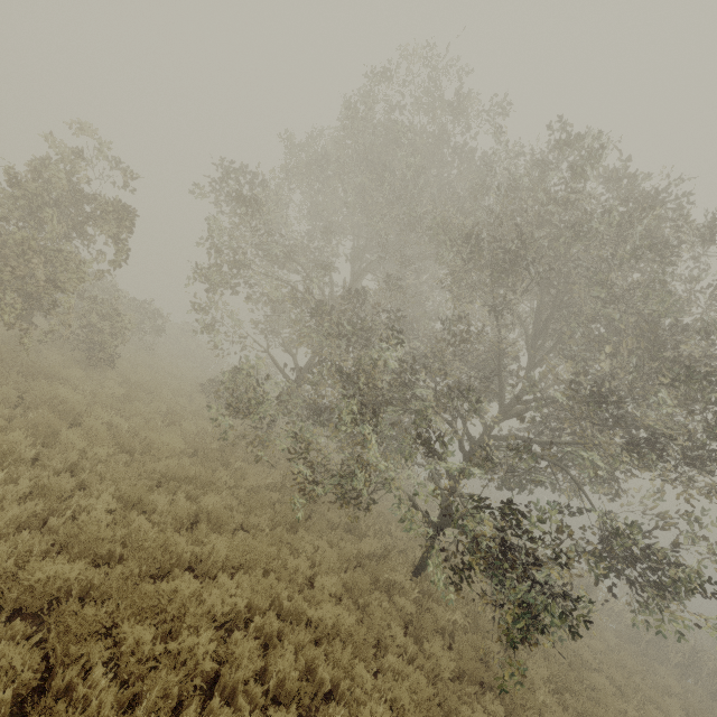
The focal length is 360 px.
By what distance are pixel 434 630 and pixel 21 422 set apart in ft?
32.0

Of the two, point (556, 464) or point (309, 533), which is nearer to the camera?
point (556, 464)

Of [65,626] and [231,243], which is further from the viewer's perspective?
[231,243]

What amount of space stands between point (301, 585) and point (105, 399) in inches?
303

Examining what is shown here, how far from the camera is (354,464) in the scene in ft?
35.4

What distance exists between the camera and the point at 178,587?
16.8ft

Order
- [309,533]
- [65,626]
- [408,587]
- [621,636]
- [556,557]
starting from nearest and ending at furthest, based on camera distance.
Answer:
[65,626] < [556,557] < [408,587] < [309,533] < [621,636]

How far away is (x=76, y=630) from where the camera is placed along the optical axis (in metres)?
3.86

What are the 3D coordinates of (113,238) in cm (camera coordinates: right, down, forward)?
(-674, -331, 987)

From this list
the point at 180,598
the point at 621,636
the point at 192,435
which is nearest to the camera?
the point at 180,598

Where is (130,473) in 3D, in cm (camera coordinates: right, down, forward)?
(-460, 232, 723)

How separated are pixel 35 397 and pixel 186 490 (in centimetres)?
419

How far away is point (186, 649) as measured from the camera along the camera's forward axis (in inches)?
172

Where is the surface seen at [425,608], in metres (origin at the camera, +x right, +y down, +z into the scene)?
(1.61, 6.03, 8.64)

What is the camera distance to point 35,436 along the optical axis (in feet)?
23.6

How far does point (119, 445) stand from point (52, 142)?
7.72 meters

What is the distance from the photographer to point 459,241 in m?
9.48

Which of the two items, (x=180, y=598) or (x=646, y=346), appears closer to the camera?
(x=180, y=598)

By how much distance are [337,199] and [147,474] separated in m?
14.9

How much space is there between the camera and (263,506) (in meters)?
8.95

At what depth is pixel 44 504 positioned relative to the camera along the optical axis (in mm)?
5586

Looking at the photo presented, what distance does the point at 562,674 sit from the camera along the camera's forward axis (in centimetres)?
916

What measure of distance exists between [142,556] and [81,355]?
11.3 m
